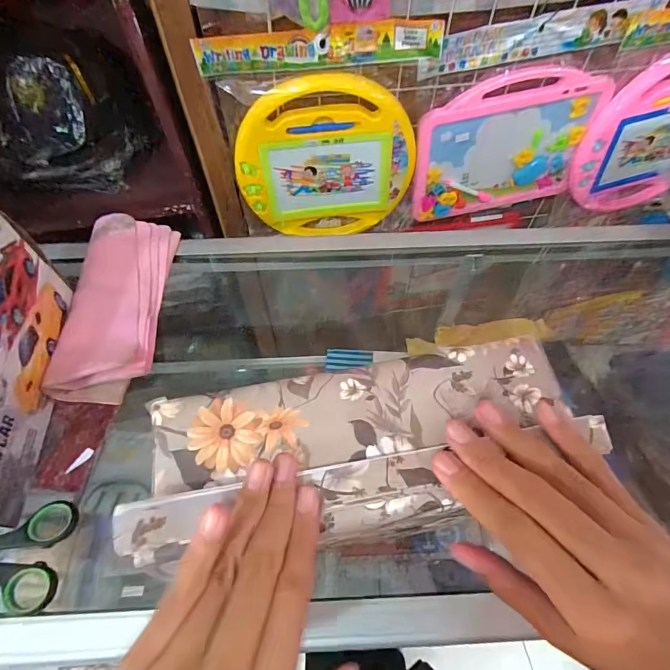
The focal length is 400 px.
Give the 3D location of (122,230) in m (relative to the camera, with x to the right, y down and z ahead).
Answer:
(-0.239, -0.117, 0.456)

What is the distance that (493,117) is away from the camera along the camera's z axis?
0.623 m

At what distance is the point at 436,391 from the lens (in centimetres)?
21.3

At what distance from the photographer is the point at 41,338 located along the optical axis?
35.6cm

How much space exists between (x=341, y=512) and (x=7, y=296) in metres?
0.299

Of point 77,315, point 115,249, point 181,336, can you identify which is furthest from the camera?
point 181,336

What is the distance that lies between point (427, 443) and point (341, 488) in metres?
0.048

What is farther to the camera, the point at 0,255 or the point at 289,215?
the point at 289,215

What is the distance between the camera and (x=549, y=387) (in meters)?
0.213

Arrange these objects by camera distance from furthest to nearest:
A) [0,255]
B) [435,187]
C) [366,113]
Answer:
[435,187]
[366,113]
[0,255]

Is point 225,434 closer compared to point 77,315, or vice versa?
point 225,434

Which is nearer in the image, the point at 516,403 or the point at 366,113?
the point at 516,403

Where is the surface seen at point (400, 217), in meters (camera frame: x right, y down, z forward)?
(0.124, -0.223, 0.764)

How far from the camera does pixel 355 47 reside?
52.1cm

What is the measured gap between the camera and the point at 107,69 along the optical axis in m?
0.666

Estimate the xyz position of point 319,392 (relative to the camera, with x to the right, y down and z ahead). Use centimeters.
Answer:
(-0.8, 3.0, 21.2)

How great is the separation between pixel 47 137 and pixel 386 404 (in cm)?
75.7

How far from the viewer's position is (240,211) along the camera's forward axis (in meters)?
0.725

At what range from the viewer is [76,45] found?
633mm

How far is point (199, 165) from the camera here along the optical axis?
65.0cm

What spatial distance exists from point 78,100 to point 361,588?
32.27 inches

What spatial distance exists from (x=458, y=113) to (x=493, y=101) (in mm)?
56

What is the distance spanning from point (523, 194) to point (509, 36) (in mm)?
289
